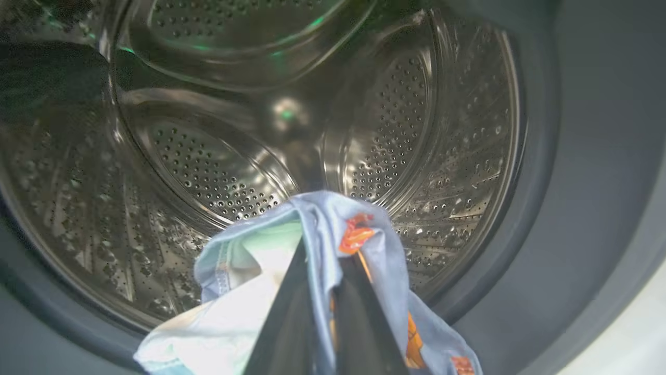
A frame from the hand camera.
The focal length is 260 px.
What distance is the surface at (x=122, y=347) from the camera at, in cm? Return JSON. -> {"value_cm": 17.6}
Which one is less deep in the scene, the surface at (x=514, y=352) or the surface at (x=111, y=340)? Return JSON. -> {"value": "surface at (x=514, y=352)"}
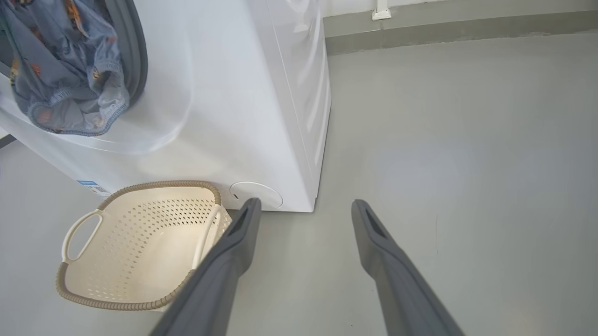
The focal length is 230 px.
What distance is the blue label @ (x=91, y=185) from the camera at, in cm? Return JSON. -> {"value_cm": 54.4}
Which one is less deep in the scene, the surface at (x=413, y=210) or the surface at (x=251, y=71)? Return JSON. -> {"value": "surface at (x=251, y=71)"}
